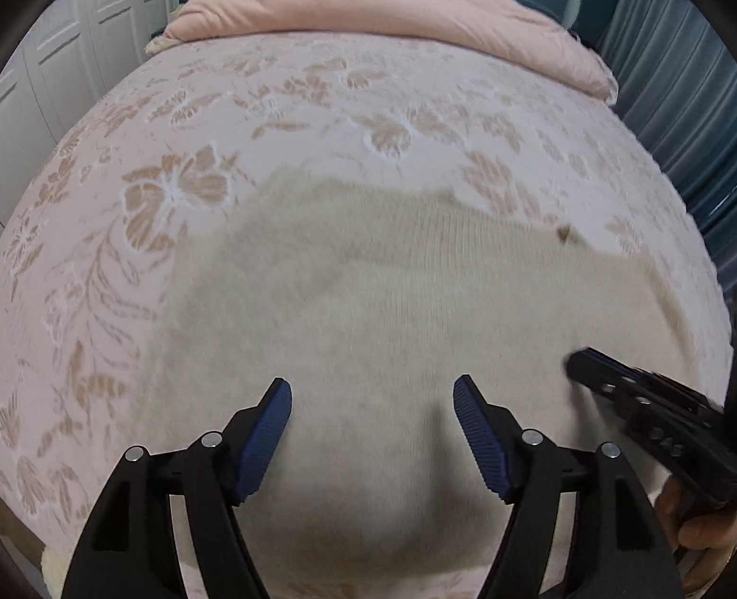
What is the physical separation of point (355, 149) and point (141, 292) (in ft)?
0.783

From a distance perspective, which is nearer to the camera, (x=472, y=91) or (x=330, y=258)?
(x=330, y=258)

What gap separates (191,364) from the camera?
0.150 metres

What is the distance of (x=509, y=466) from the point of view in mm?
64

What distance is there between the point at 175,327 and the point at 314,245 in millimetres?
109

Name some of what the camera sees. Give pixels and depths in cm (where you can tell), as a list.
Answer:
- bed (286,112): 29.3 cm
- cream garment (371,303)

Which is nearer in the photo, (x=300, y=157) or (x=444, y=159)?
(x=300, y=157)

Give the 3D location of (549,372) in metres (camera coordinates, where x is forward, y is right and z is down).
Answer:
(0.166, 0.122, 0.049)

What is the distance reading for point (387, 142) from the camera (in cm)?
28.5

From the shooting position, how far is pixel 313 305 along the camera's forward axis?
176 mm

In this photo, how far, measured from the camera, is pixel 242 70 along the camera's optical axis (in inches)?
13.90

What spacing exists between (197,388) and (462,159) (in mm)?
330

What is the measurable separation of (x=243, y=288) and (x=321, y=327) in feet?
0.188

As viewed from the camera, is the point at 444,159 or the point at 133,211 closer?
the point at 133,211

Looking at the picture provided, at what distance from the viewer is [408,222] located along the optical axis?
0.215 meters

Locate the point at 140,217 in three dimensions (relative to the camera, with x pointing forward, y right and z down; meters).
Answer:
(0.201, -0.210, -0.076)

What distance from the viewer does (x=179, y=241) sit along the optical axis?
0.198 metres

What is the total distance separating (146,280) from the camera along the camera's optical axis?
178 millimetres
